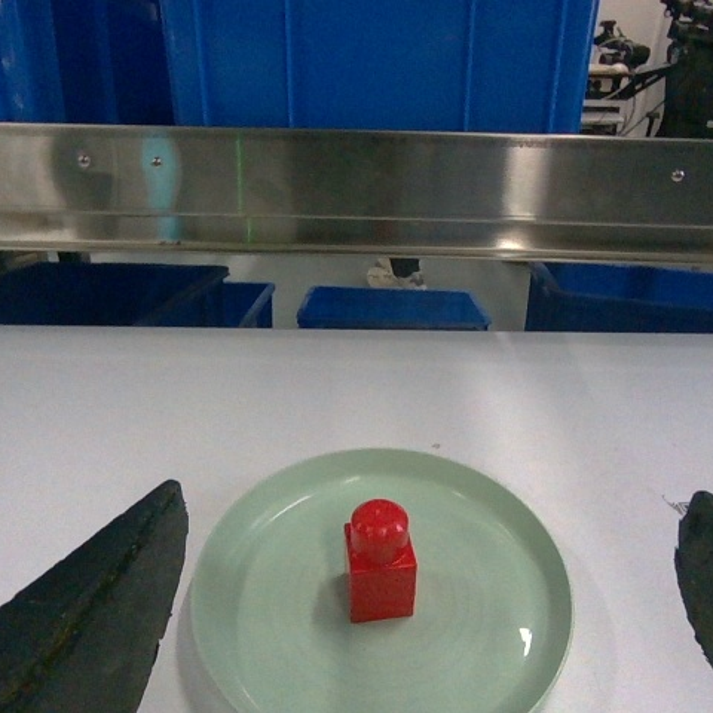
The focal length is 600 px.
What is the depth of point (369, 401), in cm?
45.7
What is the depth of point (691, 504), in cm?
9.5
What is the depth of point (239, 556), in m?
0.318
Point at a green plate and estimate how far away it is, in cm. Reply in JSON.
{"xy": [482, 646], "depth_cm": 27.6}
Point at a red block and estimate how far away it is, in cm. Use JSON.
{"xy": [383, 565], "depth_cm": 27.1}
